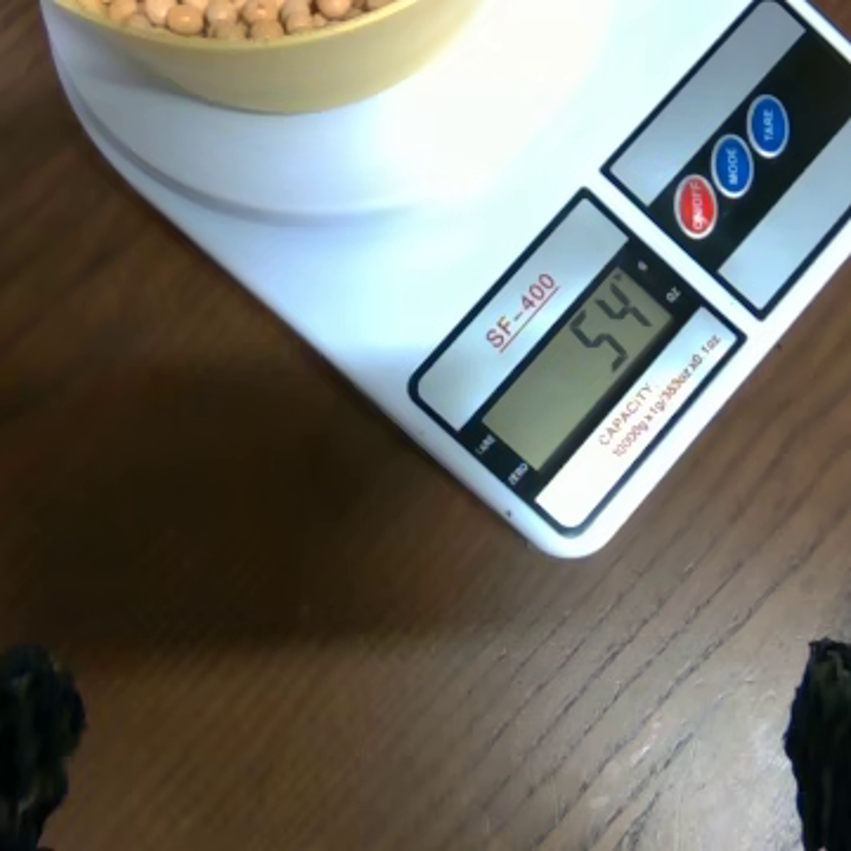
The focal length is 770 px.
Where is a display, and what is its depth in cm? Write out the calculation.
Location: (580, 367)
Edge pixels: (508, 443), (646, 293)
Size in the image = sqrt((646 - 508)**2 + (443 - 293)**2) = 204 px
Actual size ~ 5.0 cm
Distance from the camera = focal length * actual size / size in the image = 770 * 5.0 / 204 = 18.9 cm
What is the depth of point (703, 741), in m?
0.189
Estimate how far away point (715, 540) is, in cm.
19.7
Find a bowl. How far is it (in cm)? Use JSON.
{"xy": [322, 69], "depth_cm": 14.8}
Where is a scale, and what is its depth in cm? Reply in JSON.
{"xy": [542, 235], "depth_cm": 18.7}
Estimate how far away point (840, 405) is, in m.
0.201
